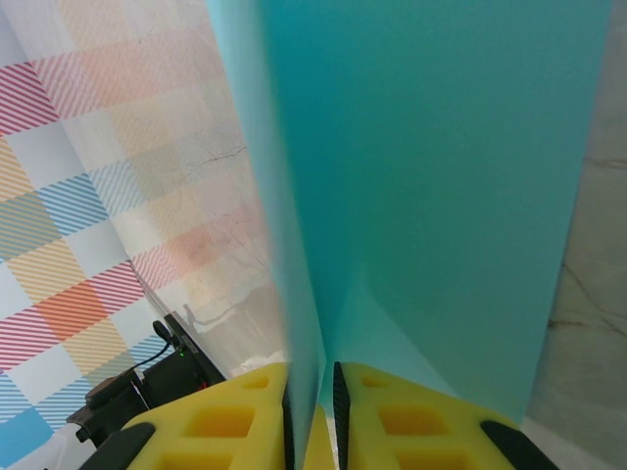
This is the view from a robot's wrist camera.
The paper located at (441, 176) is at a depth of seven centimetres.
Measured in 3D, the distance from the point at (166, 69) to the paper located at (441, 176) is thirteen centimetres.
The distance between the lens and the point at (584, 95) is five centimetres.
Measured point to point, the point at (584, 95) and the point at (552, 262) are three centimetres apart.
